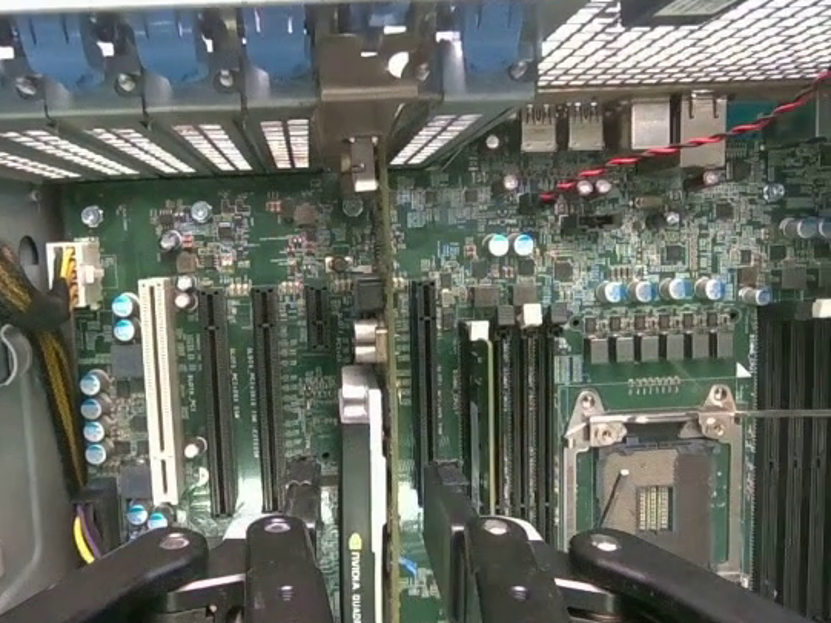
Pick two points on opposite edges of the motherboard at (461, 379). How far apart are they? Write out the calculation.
Actual size: about 27.6 cm
Edges: (82, 414), (770, 352)
Size in pixels = sqrt((770 - 82)^2 + (414 - 352)^2) = 691 px
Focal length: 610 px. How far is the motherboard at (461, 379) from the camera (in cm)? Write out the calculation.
Distance from the camera = focal length * actual size / size in pixels = 610 * 27.6 / 691 = 24.4 cm
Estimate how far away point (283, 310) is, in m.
0.24
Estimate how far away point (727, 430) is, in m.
0.24
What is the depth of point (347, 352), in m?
0.24
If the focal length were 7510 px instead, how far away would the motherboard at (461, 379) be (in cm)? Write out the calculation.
Distance from the camera = focal length * actual size / size in pixels = 7510 * 27.6 / 691 = 300.0 cm
